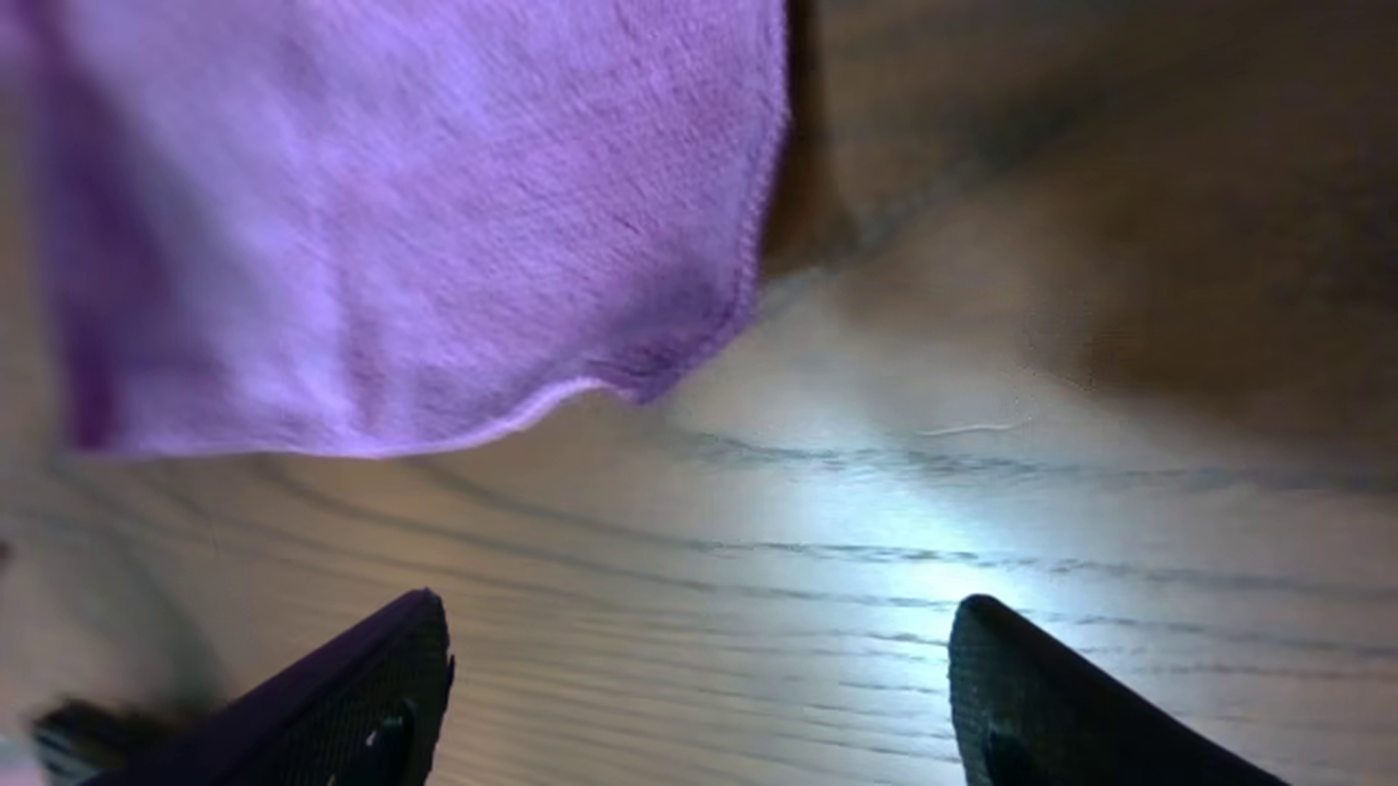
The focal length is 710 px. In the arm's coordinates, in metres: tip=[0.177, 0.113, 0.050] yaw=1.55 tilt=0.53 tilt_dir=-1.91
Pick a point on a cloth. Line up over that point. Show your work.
Cloth: pixel (405, 204)
Going straight down, the gripper lands at: (839, 488)
Offset right in the image ≈ -0.120 m
Offset up in the image ≈ 0.057 m
Image right, in the arm's axes = (cos(yaw), sin(yaw)) = (cos(1.55), sin(1.55)) = (0.021, 1.000)
Image up, in the arm's axes = (-sin(yaw), cos(yaw)) = (-1.000, 0.021)
Move = offset right × image right + offset up × image up = -0.120 × (0.021, 1.000) + 0.057 × (-1.000, 0.021) = (-0.060, -0.119) m
Goal = tip + move = (0.177, 0.113) + (-0.060, -0.119) = (0.117, -0.006) m
Length of the move = √((-0.060)² + (-0.119)²) = 0.133 m
Already lined up (within 0.02 m)? 0.133 ≥ 0.02, so no
